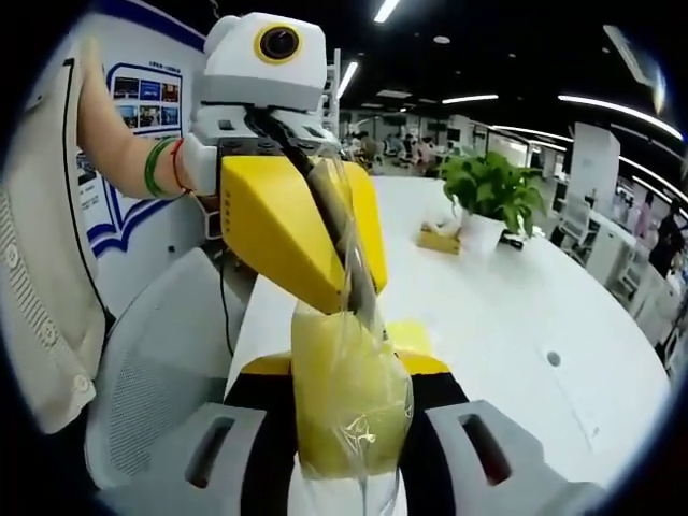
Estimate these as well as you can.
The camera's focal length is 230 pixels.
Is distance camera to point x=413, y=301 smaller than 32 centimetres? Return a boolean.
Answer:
false
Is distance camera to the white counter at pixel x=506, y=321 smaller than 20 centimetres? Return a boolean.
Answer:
false
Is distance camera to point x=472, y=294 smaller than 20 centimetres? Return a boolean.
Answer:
false
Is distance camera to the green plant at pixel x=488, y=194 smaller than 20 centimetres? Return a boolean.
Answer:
false
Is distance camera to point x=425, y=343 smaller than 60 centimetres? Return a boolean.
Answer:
true
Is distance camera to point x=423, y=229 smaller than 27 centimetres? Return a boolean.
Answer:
false
